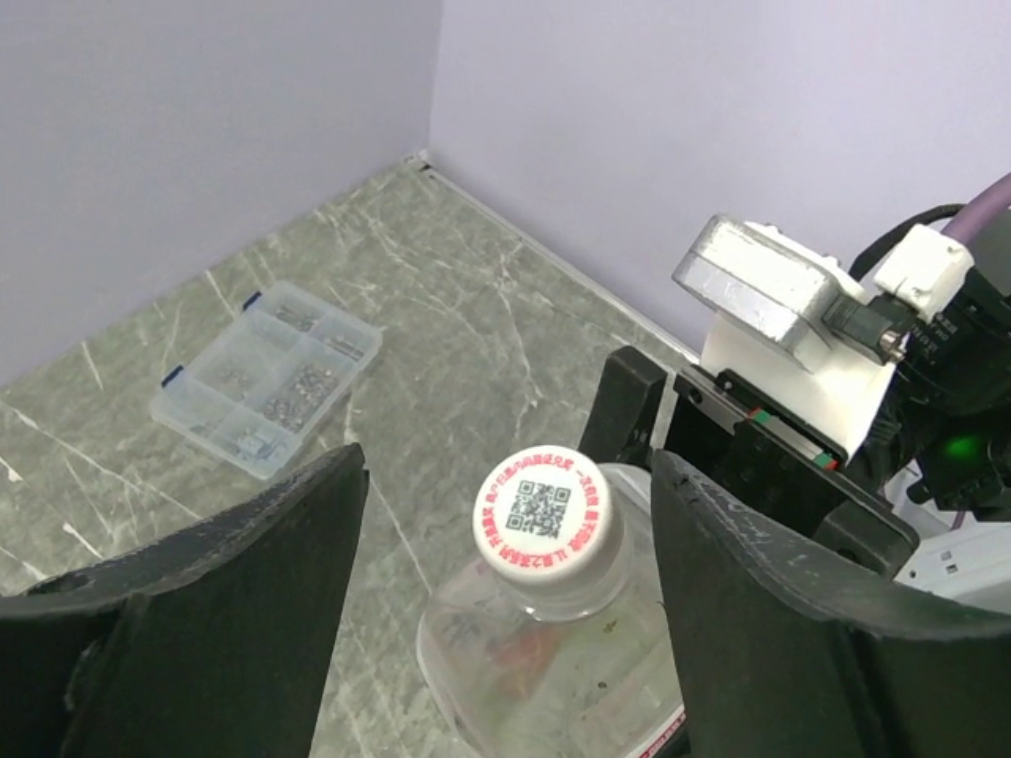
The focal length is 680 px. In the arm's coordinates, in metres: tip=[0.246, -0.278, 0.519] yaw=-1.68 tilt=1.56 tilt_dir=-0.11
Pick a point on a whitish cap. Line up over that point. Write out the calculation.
Whitish cap: pixel (547, 510)
Going straight down, the gripper lands at: (507, 463)
Offset right in the image ≈ 0.007 m
Offset up in the image ≈ -0.013 m
Image right, in the arm's axes = (cos(yaw), sin(yaw)) = (cos(-1.68), sin(-1.68)) = (-0.109, -0.994)
Image up, in the arm's axes = (-sin(yaw), cos(yaw)) = (0.994, -0.109)
Move = offset right · image right + offset up · image up = 0.007 · (-0.109, -0.994) + (-0.013) · (0.994, -0.109) = (-0.014, -0.006) m
New position = tip + move = (0.246, -0.278) + (-0.014, -0.006) = (0.232, -0.284) m
Distance to move = √((-0.014)² + (-0.006)²) = 0.015 m
Lined up to begin with (within 0.02 m)? 0.015 < 0.02, so yes
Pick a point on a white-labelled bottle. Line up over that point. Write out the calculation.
White-labelled bottle: pixel (563, 664)
Going straight down, the gripper lands at: (507, 463)
Offset right in the image ≈ 0.021 m
Offset up in the image ≈ -0.031 m
Image right, in the arm's axes = (cos(yaw), sin(yaw)) = (cos(-1.68), sin(-1.68)) = (-0.109, -0.994)
Image up, in the arm's axes = (-sin(yaw), cos(yaw)) = (0.994, -0.109)
Move = offset right · image right + offset up · image up = 0.021 · (-0.109, -0.994) + (-0.031) · (0.994, -0.109) = (-0.033, -0.017) m
New position = tip + move = (0.246, -0.278) + (-0.033, -0.017) = (0.213, -0.295) m
Distance to move = √((-0.033)² + (-0.017)²) = 0.037 m
Lined up to begin with (within 0.02 m)? 0.037 ≥ 0.02, so no
